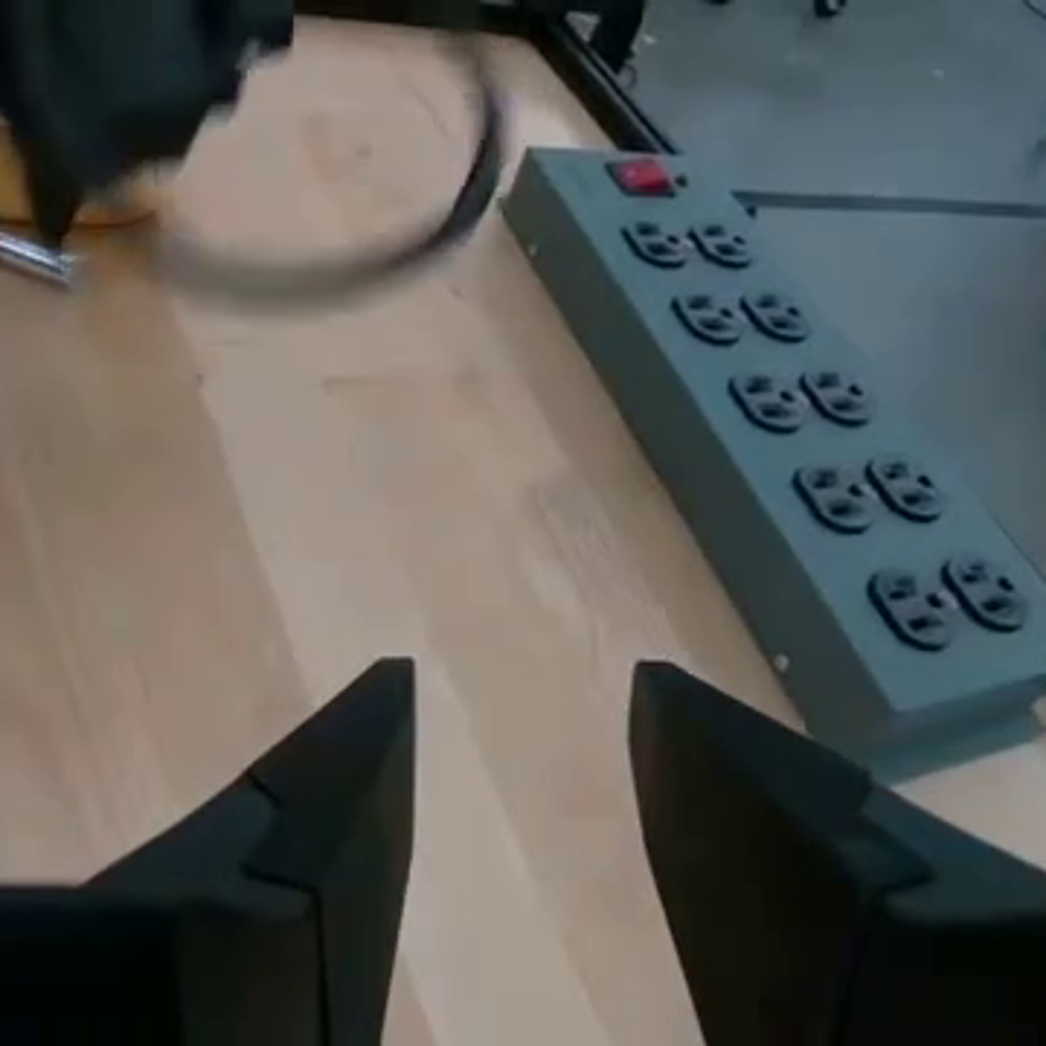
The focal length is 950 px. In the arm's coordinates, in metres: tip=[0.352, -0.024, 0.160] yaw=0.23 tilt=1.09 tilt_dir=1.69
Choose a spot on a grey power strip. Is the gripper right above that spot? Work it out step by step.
Grey power strip: at (913, 626)
Going straight down, the gripper lands at: (330, 1036)
Error right in the image ~ 0.187 m
Error up in the image ~ 0.132 m
Image right, in the arm's axes = (cos(yaw), sin(yaw)) = (cos(0.23), sin(0.23)) = (0.974, 0.228)
Image up, in the arm's axes = (-sin(yaw), cos(yaw)) = (-0.228, 0.974)
Move = error right * image right + error up * image up = 0.187 * (0.974, 0.228) + 0.132 * (-0.228, 0.974) = (0.152, 0.171) m
Goal = tip + move = (0.352, -0.024) + (0.152, 0.171) = (0.504, 0.147) m
Length of the move = sqrt(0.152**2 + 0.171**2) = 0.229 m
Lined up (within 0.02 m)? 0.229 >= 0.02, so no
